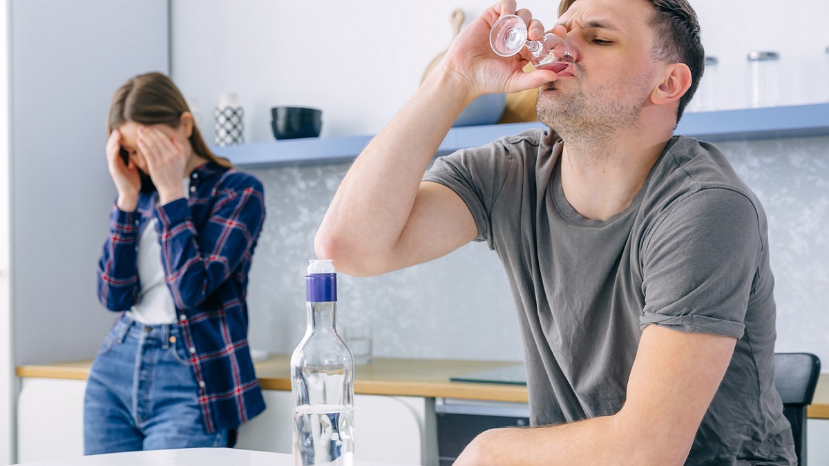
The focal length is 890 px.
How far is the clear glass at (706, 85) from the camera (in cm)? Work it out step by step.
Endpoints: (716, 56), (697, 112)
True size ~ 17.1 cm
Size in pixels = sqrt((716 - 697)**2 + (112 - 56)**2) = 59 px
Distance from the camera = focal length * true size / size in pixels = 890 * 17.1 / 59 = 257.9 cm
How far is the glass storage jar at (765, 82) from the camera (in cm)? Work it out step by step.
Endpoints: (763, 50), (767, 106)
True size ~ 15.9 cm
Size in pixels = sqrt((767 - 763)**2 + (106 - 50)**2) = 56 px
Distance from the camera = focal length * true size / size in pixels = 890 * 15.9 / 56 = 252.7 cm
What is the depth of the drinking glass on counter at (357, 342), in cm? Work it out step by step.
Endpoints: (357, 324), (357, 364)
True size ~ 13.5 cm
Size in pixels = 364 - 324 = 40 px
Distance from the camera = focal length * true size / size in pixels = 890 * 13.5 / 40 = 300.4 cm
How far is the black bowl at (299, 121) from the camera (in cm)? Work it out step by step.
Endpoints: (270, 123), (322, 123)
True size ~ 17.6 cm
Size in pixels = 322 - 270 = 52 px
Distance from the camera = focal length * true size / size in pixels = 890 * 17.6 / 52 = 301.2 cm
